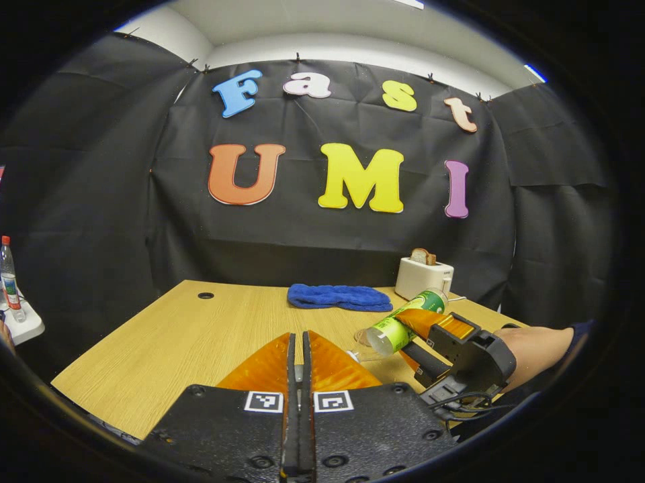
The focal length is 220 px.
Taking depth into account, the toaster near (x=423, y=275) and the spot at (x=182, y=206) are 903 millimeters apart.
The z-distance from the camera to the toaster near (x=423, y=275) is 626 millimeters.
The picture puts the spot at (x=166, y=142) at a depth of 651 millimeters.
